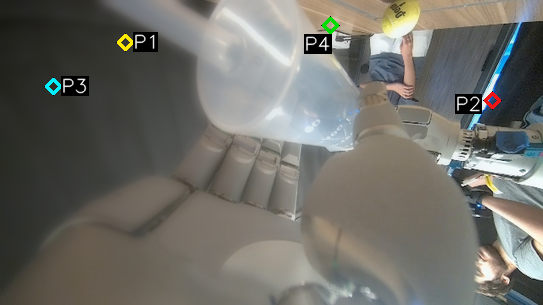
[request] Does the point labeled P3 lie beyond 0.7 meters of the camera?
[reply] Nope.
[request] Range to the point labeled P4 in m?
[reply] Maybe 0.672 meters.
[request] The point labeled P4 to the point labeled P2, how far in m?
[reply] I get 1.564 meters.
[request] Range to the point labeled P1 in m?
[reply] Estimated at 0.438 meters.
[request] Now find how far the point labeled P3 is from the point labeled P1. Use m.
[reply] Around 0.168 meters.
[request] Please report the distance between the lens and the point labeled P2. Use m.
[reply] Close to 1.380 meters.
